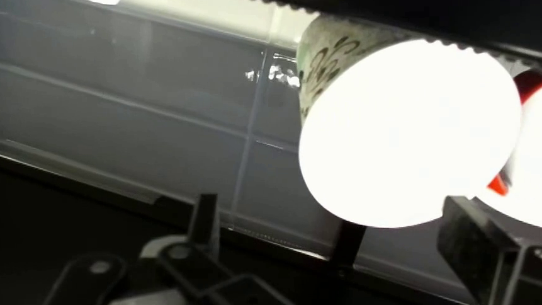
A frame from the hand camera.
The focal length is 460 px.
From the lens, pixel (x=215, y=295) is about 9.2 cm away.
From the lens, pixel (x=429, y=16) is about 14.7 cm away.
From the lens, pixel (x=418, y=146) is about 20.0 cm away.
From the lens, pixel (x=194, y=269) is about 10.9 cm away.
